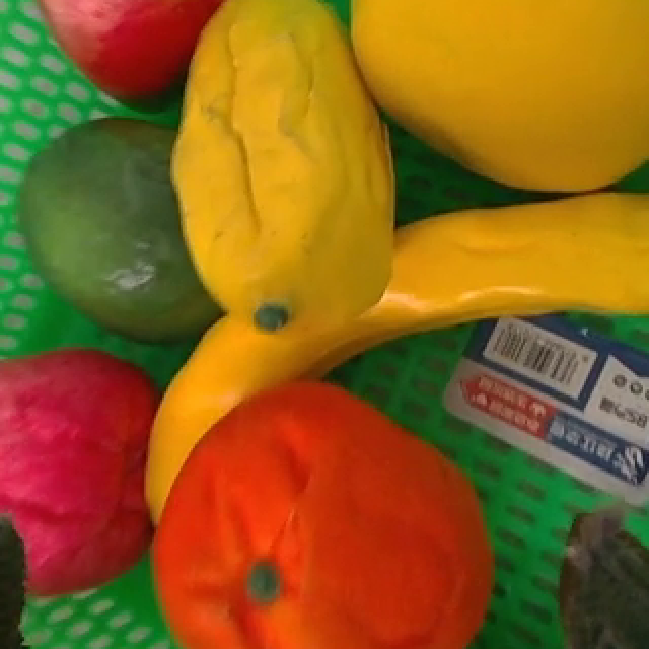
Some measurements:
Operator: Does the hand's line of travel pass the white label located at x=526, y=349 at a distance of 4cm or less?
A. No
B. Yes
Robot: A
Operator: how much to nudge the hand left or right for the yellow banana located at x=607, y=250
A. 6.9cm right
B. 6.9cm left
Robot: A
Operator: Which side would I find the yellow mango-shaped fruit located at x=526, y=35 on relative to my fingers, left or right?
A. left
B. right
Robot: B
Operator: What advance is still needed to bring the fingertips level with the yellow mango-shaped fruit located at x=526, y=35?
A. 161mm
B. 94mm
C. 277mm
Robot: B
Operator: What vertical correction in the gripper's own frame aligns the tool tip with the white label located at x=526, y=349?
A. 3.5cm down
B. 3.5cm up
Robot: A
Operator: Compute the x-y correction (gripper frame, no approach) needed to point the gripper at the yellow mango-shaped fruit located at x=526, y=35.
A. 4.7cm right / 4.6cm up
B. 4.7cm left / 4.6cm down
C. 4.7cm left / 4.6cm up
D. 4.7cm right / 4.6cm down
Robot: A
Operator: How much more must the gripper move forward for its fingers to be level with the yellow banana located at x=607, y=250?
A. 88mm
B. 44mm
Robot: A
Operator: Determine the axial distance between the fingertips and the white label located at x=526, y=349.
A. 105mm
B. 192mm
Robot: A
